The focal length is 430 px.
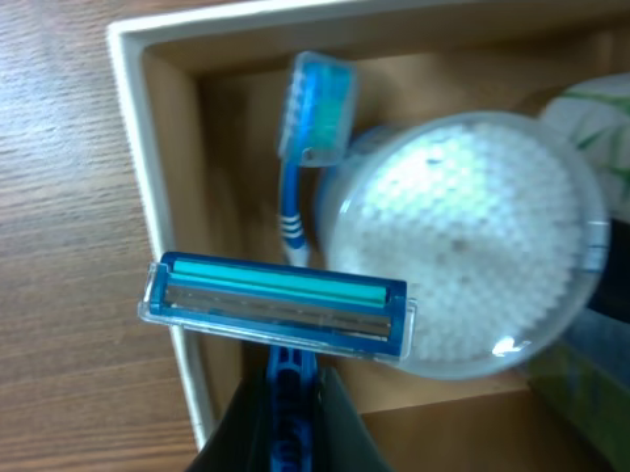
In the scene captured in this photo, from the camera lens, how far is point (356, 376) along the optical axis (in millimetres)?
227

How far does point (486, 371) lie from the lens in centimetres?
13.2

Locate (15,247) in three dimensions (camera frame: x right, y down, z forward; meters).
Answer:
(-0.141, 0.005, 0.193)

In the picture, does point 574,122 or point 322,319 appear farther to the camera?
point 574,122

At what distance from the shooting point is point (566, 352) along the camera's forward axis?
16.7cm

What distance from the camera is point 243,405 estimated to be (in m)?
0.072

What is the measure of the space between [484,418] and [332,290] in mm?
187

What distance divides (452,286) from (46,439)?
0.228 meters

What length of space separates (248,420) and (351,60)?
0.158 metres

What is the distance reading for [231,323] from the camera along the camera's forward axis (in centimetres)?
7.8

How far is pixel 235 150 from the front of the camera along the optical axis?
0.190 meters

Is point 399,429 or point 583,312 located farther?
point 399,429

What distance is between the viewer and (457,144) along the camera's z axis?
0.382 feet

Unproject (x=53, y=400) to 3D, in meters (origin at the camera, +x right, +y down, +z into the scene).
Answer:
(-0.137, 0.087, 0.215)

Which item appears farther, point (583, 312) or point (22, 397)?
point (22, 397)

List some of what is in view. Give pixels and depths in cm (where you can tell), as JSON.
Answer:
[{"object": "blue toothbrush", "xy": [314, 112]}, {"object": "blue razor", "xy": [273, 306], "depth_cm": 7.7}, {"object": "jar", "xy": [466, 236], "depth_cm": 12.4}]

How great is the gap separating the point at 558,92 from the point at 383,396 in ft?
0.564

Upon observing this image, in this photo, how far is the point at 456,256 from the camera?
0.411 feet
